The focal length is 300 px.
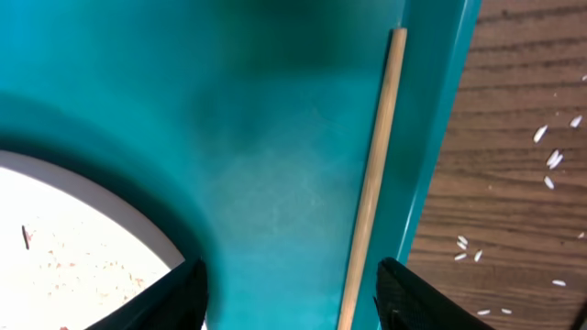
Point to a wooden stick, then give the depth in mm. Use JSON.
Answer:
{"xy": [375, 165], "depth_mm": 116}

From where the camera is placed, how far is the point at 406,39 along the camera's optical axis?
97 millimetres

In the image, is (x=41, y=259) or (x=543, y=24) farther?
(x=41, y=259)

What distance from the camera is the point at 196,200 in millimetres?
132

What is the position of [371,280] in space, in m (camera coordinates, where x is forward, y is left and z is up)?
(0.141, -0.039, -0.055)

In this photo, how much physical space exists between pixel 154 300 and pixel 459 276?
0.479 ft

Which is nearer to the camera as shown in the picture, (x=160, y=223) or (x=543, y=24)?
(x=543, y=24)

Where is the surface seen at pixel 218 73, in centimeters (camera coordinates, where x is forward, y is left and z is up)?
(10.6, 2.6, 3.2)

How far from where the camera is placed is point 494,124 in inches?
4.44

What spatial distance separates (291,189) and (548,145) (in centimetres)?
10.3

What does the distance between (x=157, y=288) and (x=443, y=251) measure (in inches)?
5.07

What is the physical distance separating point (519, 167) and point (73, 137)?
0.183m

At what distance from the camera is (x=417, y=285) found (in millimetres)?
72

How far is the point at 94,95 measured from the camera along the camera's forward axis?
0.368ft

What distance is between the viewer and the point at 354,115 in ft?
0.362

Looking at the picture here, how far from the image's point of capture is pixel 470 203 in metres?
0.130

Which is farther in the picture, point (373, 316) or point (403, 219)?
point (373, 316)

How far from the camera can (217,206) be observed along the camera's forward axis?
0.133 metres
